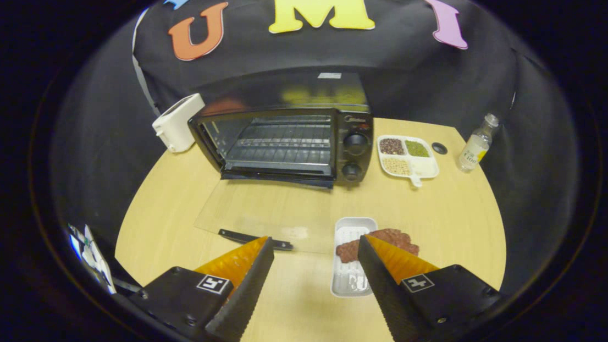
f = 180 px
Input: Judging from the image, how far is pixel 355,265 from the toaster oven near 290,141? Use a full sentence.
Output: The distance separating pixel 355,265 and the toaster oven near 290,141 is roughly 0.351 m.
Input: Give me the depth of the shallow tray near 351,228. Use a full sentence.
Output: In this image, the depth of the shallow tray near 351,228 is roughly 0.277 m.
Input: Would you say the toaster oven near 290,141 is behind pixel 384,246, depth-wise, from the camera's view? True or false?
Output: True
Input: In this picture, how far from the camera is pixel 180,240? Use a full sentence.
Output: By my estimate, pixel 180,240 is 0.321 m from the camera.
